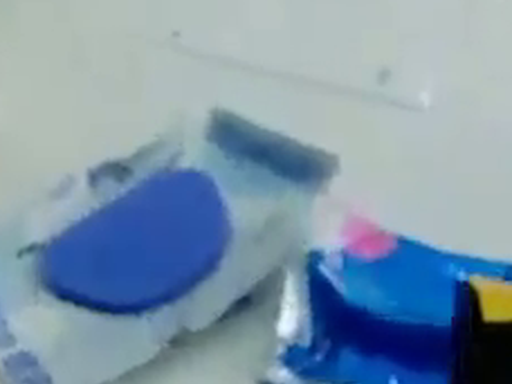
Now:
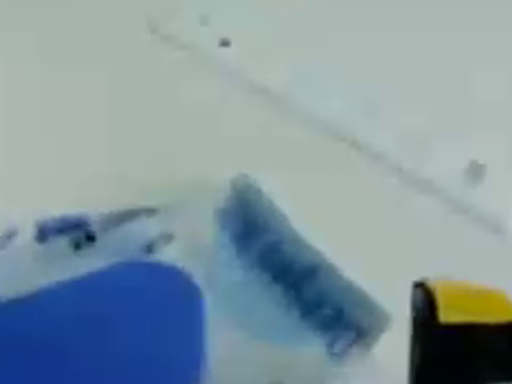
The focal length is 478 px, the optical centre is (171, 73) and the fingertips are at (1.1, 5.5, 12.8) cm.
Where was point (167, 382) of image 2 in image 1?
[206, 236]
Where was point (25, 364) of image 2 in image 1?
[111, 251]
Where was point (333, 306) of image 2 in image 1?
[300, 163]
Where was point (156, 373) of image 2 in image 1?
[196, 234]
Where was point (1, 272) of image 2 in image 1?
[72, 206]
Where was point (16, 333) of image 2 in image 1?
[93, 237]
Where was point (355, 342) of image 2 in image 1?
[320, 181]
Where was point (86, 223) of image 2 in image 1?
[121, 162]
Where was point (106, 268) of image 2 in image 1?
[145, 183]
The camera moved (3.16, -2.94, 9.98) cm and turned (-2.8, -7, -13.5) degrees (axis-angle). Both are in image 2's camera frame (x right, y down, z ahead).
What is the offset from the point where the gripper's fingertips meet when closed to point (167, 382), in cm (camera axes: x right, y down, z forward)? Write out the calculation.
Same point in image 1: (206, 236)
Lens distortion: too large to triangulate
Depth by eye: about 13.9 cm
Right of the camera: about -0.1 cm
Down from the camera: about 10.7 cm
Offset = (right, down, depth) - fingertips = (-0.1, 10.7, 13.9) - (1.1, 5.5, 12.8) = (-1.2, 5.2, 1.1) cm
Between the fingers? no
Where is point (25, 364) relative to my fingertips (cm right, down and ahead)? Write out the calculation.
Same point in image 1: (111, 251)
Lens distortion: too large to triangulate
Depth by eye: about 14.1 cm
Right of the camera: about -5.2 cm
Down from the camera: about 10.4 cm
Offset = (right, down, depth) - fingertips = (-5.2, 10.4, 14.1) - (1.1, 5.5, 12.8) = (-6.3, 4.9, 1.3) cm
Between the fingers? no
